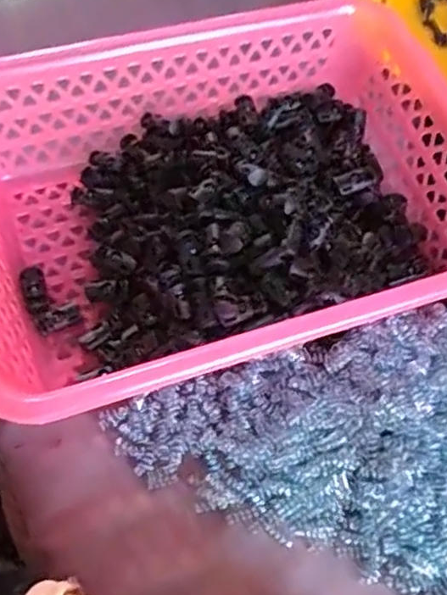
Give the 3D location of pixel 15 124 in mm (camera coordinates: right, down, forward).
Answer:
(-127, -106, 400)

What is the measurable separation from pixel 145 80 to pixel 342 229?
0.15 metres

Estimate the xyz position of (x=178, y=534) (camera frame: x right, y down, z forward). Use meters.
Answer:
(-0.023, 0.123, 0.331)

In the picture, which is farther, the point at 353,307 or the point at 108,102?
the point at 108,102

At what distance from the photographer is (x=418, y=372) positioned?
364 millimetres

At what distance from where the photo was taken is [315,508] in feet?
1.11

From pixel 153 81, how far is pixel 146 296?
14.3 cm

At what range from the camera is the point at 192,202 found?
1.212 feet

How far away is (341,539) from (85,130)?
293mm

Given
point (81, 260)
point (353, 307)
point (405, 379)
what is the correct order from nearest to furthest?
point (353, 307) < point (405, 379) < point (81, 260)

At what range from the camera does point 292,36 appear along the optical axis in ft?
1.41

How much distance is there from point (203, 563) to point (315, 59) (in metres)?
0.33

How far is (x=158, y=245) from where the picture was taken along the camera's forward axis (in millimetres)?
376

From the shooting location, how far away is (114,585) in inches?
12.51

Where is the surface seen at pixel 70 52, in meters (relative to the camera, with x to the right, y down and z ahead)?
(-0.089, -0.142, 0.382)

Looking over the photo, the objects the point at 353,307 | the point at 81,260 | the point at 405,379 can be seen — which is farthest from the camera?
the point at 81,260

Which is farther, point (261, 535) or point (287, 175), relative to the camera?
point (287, 175)

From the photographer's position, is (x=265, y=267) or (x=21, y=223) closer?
(x=265, y=267)

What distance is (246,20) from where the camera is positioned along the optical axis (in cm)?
41.2

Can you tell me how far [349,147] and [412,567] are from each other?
262mm

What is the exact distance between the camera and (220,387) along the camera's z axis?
0.36 m

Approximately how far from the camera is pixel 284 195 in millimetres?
372

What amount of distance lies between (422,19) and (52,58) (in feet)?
1.02
